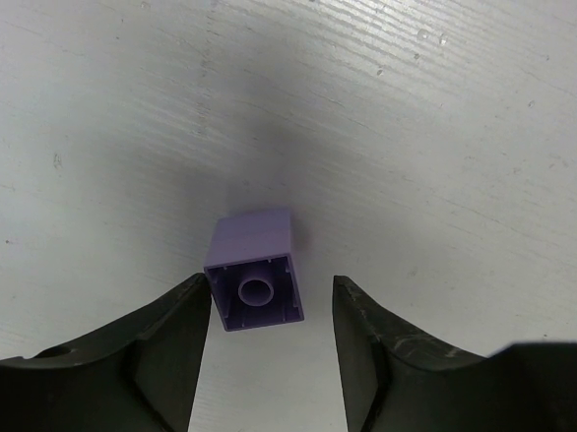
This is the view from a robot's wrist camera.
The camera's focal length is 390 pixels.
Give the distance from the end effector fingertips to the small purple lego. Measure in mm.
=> About 14 millimeters straight-line.
